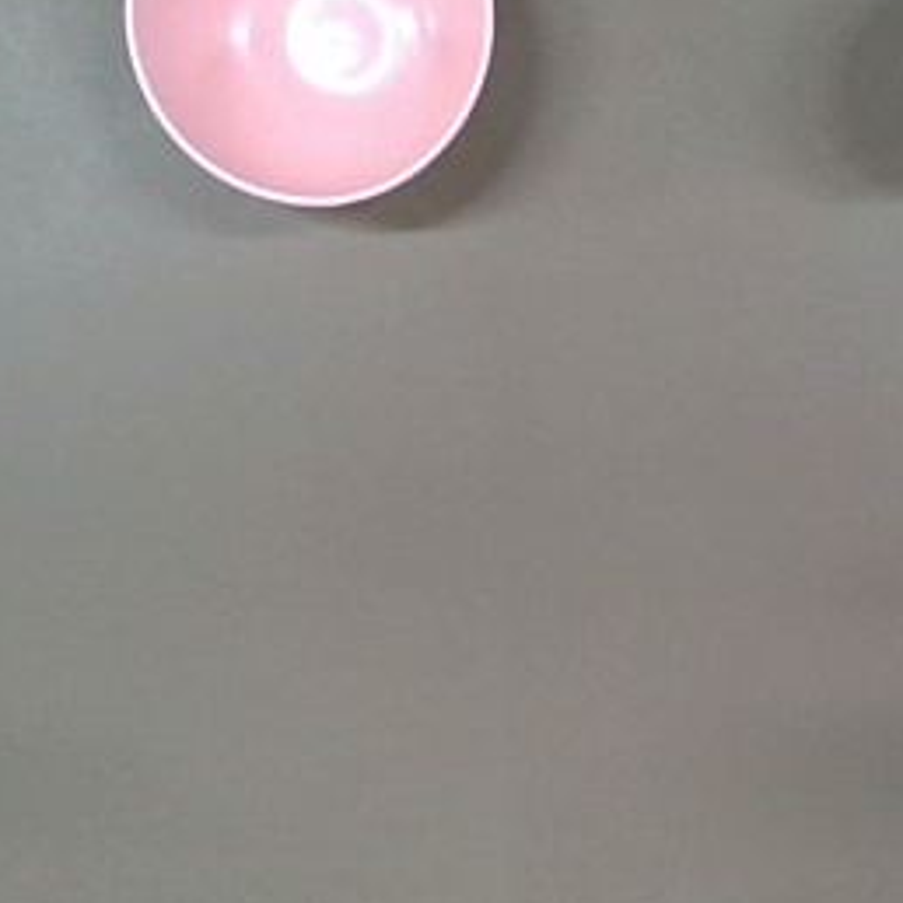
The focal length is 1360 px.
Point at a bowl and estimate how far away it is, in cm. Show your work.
Position in the image: (313, 1)
Endpoints: (127, 14), (491, 14)
Span in pixels = 491 - 127 = 364 px
Actual span: about 13.5 cm
Depth = focal length * actual span / span in pixels = 1360 * 13.5 / 364 = 50.4 cm
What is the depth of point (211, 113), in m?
0.52
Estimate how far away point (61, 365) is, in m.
0.57
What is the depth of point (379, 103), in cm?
54.0
